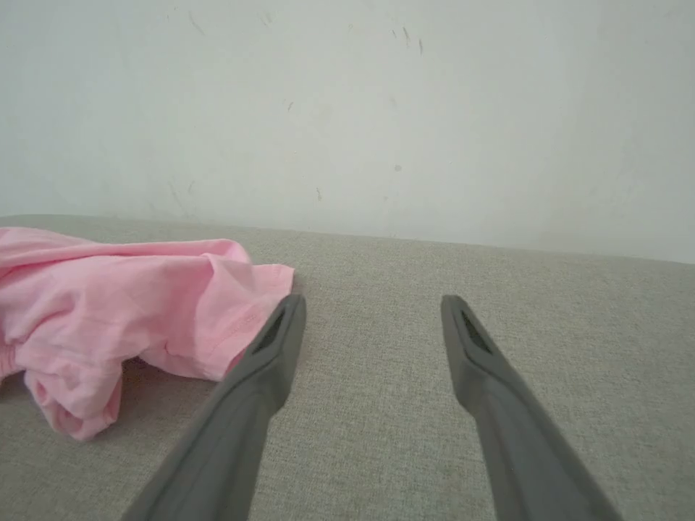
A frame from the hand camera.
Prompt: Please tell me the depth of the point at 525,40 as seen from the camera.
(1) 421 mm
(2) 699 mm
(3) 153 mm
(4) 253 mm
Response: (1)

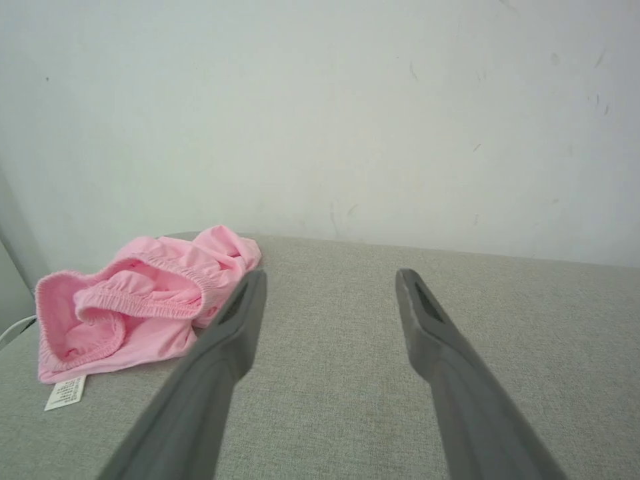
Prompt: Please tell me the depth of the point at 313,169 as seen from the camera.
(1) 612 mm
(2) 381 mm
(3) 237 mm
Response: (1)

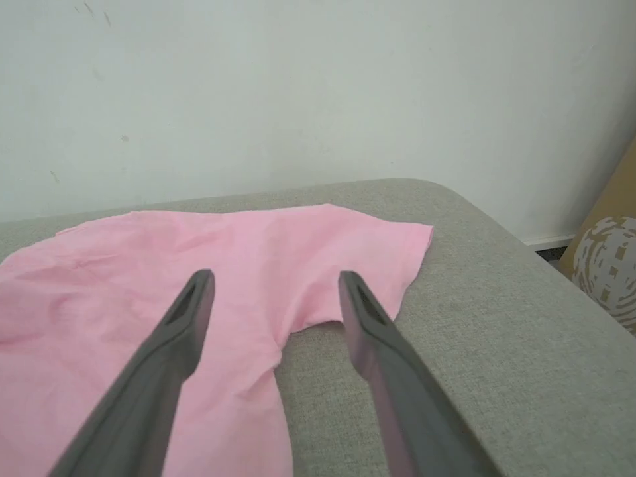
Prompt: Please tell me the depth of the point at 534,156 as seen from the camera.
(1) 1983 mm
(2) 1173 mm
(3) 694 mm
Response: (3)

